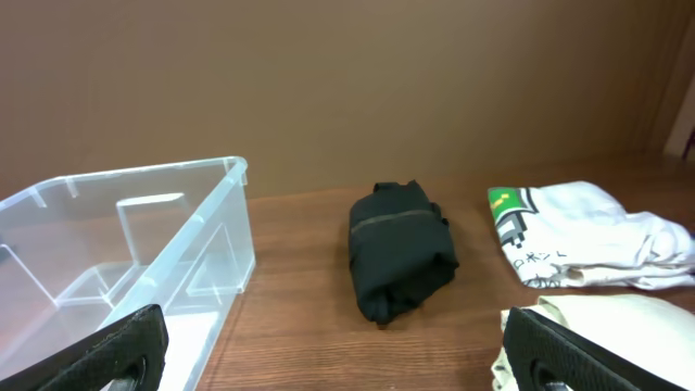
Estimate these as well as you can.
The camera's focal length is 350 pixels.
What is the depth gap between the gripper fingertips and the smooth white garment @ 641,327, along the approach direction only? Report lengths in mm. Tell me briefly.
=> 98 mm forward.
Checking alignment with the smooth white garment @ 641,327: does the arm go left or right? Tell me briefly.
=> For the smooth white garment @ 641,327, it's right.
